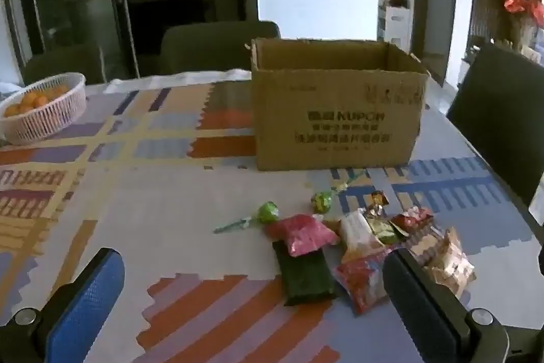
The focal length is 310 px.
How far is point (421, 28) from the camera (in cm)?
307.7
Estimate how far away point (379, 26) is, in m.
3.426
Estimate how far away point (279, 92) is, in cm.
37.2
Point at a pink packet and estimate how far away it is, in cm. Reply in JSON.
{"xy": [301, 232], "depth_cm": 30.3}
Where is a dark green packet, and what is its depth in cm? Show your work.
Position in the image: (305, 274)
Edges: (280, 275), (328, 265)
Span in pixels = √((328 − 280)² + (275 − 265)²) = 49 px
Real span ≈ 4.8 cm
Distance from the camera = focal length × real span ÷ span in pixels = 310 × 4.8 ÷ 49 = 30.4 cm
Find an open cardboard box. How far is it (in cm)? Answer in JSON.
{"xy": [334, 110], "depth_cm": 38.4}
